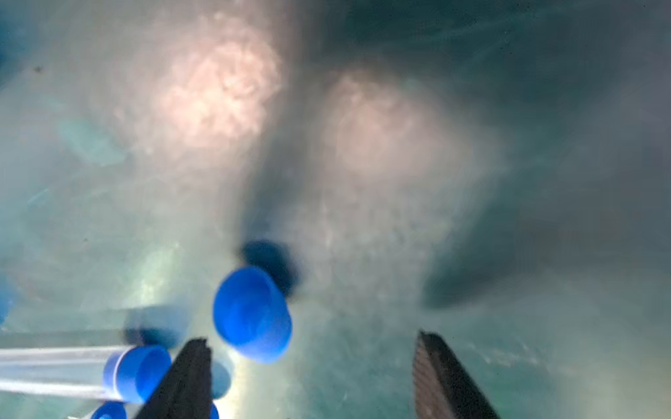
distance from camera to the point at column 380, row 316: 11.2 cm.
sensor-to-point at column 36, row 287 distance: 14.2 cm.
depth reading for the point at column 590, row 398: 12.3 cm.
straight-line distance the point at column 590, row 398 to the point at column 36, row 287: 15.8 cm.
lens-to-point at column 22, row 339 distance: 18.5 cm.
